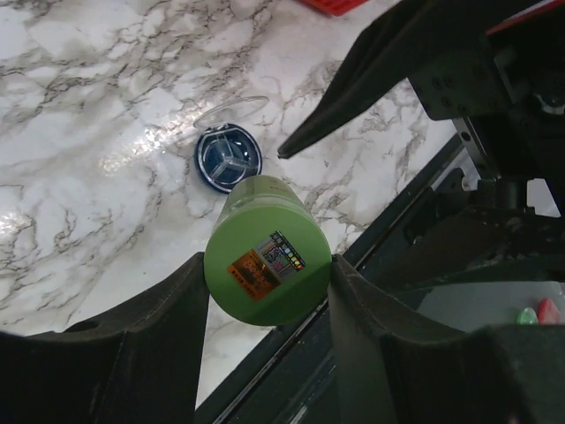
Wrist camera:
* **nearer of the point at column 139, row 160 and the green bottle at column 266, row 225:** The green bottle at column 266, row 225.
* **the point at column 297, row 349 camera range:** 40.2 cm.
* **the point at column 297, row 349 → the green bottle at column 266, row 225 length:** 31.6 cm.
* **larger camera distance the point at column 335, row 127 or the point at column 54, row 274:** The point at column 54, row 274.
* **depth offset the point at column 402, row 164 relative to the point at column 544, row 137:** 39.3 cm.
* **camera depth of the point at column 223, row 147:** 35.3 cm.
